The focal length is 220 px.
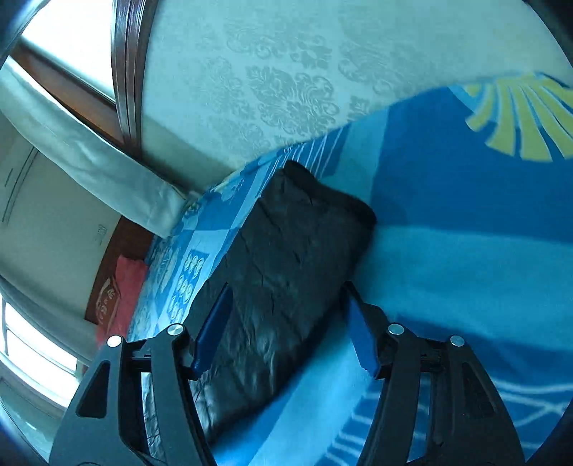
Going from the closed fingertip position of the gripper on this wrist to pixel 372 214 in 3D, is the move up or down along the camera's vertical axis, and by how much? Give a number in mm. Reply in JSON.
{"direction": "up", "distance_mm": 47}

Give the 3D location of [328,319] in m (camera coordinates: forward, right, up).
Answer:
(0.110, 0.022, -0.046)

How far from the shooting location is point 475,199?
0.076 metres

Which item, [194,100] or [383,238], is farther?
[194,100]

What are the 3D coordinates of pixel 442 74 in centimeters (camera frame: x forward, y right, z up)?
(10.7, 12.3, 12.5)

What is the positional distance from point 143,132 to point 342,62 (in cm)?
48.1

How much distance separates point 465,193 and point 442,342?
71 millimetres

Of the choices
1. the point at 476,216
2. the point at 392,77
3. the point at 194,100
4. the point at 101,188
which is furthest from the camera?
the point at 101,188

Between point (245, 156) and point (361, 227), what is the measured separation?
290mm

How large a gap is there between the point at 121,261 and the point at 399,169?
172.8 centimetres

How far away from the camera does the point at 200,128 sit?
0.330m

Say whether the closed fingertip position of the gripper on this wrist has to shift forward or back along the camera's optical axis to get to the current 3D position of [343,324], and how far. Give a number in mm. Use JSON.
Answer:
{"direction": "back", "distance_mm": 24}

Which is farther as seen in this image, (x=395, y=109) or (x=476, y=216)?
(x=395, y=109)

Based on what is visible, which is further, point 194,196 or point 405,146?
point 194,196

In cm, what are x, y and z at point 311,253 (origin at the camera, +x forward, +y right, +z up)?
(12.9, 1.4, -1.2)

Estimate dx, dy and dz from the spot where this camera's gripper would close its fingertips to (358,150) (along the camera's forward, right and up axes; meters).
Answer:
(0.036, 0.057, 0.104)

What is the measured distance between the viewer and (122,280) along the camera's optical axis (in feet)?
3.715

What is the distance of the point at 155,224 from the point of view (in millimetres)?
530

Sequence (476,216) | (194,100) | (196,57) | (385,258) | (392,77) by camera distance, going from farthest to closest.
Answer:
(194,100), (196,57), (392,77), (385,258), (476,216)

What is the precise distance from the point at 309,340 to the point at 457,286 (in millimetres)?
77

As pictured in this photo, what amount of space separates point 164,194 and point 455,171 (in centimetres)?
54.1

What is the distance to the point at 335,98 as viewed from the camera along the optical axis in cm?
18.5

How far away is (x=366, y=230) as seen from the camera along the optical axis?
120 mm

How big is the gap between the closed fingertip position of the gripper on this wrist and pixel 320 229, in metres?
0.044

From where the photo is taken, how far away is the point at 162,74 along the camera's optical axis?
0.229 meters

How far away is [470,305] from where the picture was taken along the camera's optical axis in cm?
6.2

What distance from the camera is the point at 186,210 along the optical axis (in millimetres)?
552
